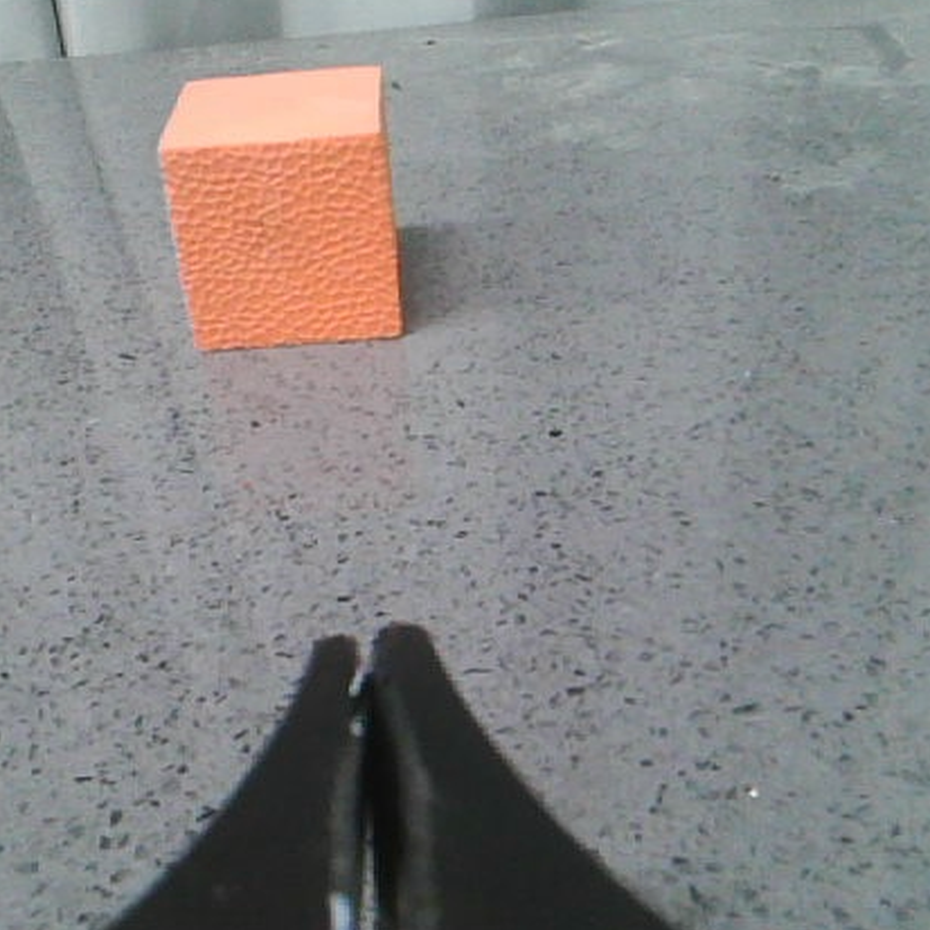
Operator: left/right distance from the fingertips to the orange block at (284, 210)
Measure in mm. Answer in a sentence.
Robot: The left/right displacement of the orange block at (284, 210) relative to the tool tip is 26 millimeters left.
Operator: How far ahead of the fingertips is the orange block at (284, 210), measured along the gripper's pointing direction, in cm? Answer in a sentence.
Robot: Depth-wise, along the approach, the orange block at (284, 210) lies in front of the fingers by 19.4 centimeters.
